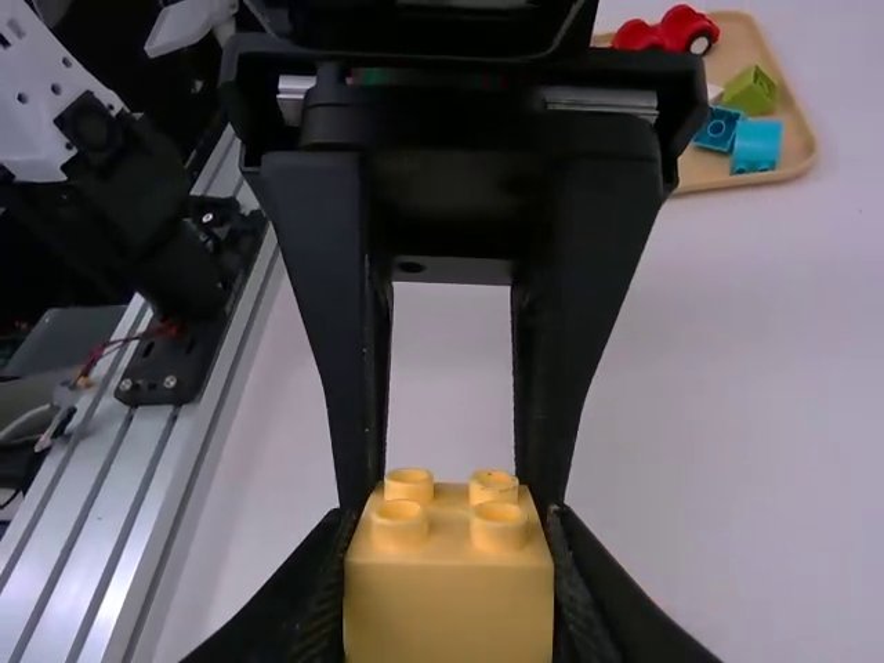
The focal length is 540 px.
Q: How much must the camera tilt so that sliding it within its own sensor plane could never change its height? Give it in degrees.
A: approx. 39°
